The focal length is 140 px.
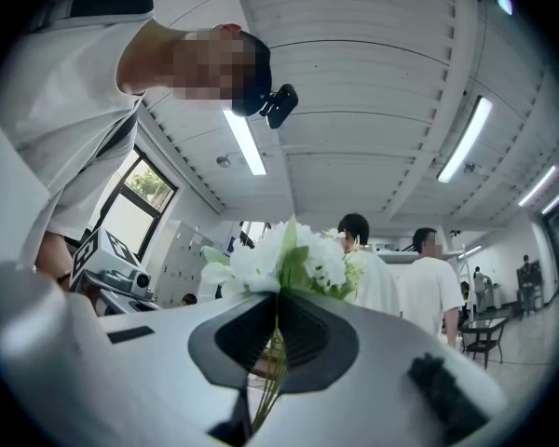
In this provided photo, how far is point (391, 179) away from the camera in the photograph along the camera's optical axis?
72.42 inches

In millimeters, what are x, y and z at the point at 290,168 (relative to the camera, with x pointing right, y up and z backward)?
(169, 875, -2119)

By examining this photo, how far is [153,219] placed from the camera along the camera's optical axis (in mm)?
2127

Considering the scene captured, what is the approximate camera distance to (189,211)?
265.3 centimetres

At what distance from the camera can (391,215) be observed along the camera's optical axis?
2303mm

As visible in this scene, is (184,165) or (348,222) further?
(184,165)

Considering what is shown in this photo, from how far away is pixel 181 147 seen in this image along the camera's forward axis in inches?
77.92

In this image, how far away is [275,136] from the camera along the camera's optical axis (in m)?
1.460

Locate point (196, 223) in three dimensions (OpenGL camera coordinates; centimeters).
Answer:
(-183.7, -1.9, -283.9)

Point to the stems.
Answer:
[272, 357]

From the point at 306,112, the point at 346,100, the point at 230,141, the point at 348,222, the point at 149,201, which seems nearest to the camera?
the point at 348,222

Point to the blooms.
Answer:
(288, 258)

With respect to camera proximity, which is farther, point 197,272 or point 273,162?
point 197,272

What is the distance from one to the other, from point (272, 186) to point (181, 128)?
1844 millimetres

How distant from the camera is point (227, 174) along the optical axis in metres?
2.476

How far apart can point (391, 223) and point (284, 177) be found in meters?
2.388

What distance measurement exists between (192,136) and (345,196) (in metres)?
2.820

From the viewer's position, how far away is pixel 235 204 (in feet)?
11.194

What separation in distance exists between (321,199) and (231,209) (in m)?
2.296
